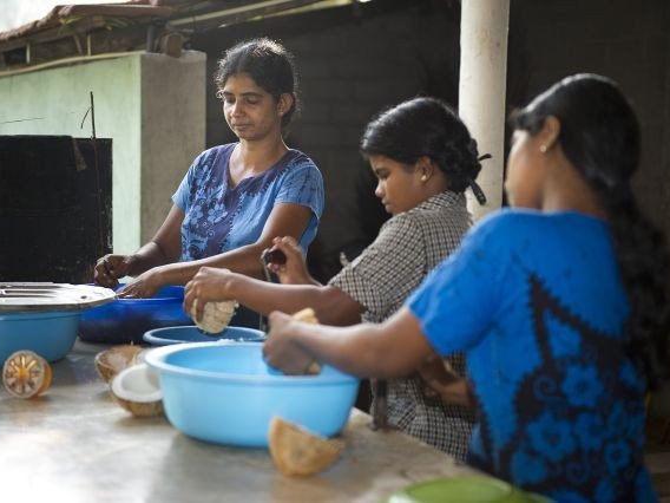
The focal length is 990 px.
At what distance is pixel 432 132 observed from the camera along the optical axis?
2.44m

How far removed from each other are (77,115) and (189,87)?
1.06 metres

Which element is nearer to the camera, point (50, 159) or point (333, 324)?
point (333, 324)

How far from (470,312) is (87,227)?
3.27 metres

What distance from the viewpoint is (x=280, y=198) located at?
10.6 feet

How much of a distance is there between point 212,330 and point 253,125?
1.00 metres

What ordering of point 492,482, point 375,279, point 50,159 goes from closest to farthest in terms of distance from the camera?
point 492,482 < point 375,279 < point 50,159

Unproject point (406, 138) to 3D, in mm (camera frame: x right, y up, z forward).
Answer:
(174, 275, 2425)

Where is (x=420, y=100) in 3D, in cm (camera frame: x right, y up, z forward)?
(21, 38, 249)

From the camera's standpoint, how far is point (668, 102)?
7488mm

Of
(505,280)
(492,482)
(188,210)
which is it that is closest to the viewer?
(492,482)

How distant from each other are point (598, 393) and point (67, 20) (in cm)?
449

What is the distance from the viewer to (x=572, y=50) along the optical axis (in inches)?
314

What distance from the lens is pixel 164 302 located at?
283 cm

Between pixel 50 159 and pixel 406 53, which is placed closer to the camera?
pixel 50 159

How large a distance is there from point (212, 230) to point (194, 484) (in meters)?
1.77

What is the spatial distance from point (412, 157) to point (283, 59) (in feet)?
3.58

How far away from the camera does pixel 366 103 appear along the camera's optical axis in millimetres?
8483

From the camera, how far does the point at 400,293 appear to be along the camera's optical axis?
2.34 meters

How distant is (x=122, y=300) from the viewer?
2800 mm

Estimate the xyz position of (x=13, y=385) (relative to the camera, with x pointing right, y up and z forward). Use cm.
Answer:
(-72, -30, 224)

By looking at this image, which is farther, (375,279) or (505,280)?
(375,279)

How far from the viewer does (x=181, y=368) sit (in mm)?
1851
